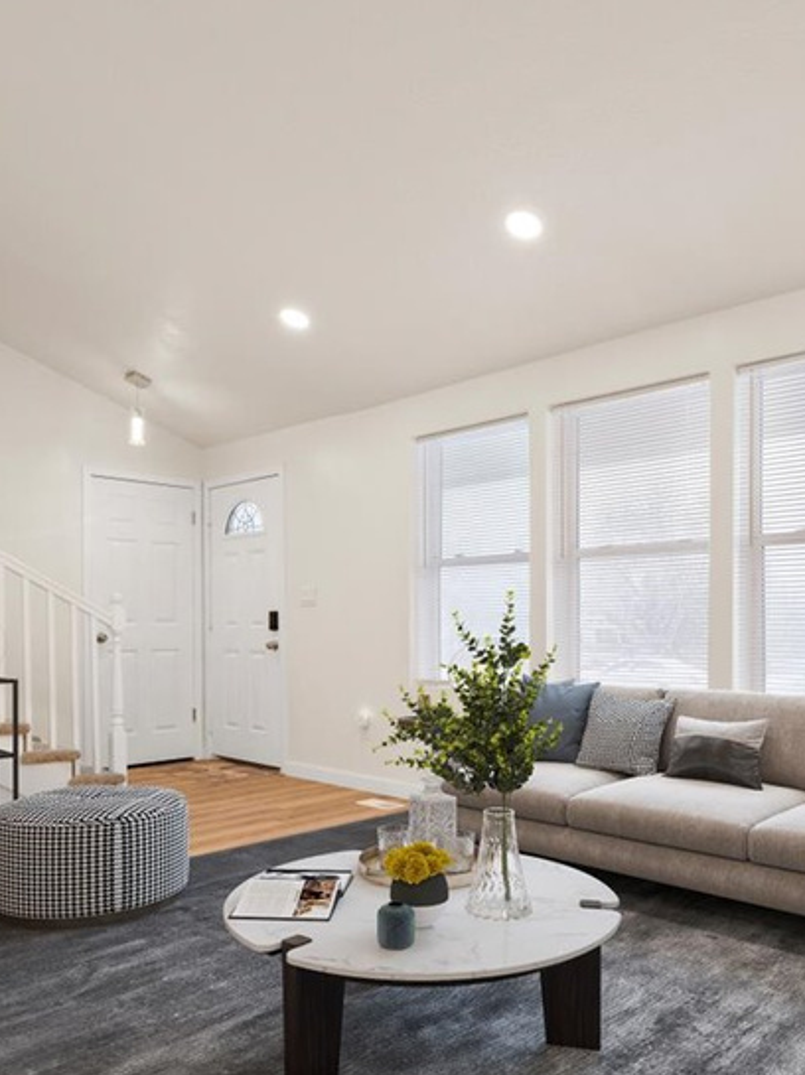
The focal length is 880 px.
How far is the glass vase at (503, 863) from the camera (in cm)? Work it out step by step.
Edge pixels: (512, 808), (494, 920)
True size ≈ 31.0 cm
Apparent size = √((512 − 494)² + (920 − 808)²) = 113 px
Depth = focal length × true size ÷ apparent size = 880 × 31.0 ÷ 113 = 241.4 cm
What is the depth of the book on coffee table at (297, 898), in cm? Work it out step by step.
Edge pixels: (234, 893), (342, 896)
True size ≈ 30.9 cm
Apparent size = √((342 − 234)² + (896 − 893)²) = 108 px
Depth = focal length × true size ÷ apparent size = 880 × 30.9 ÷ 108 = 251.8 cm
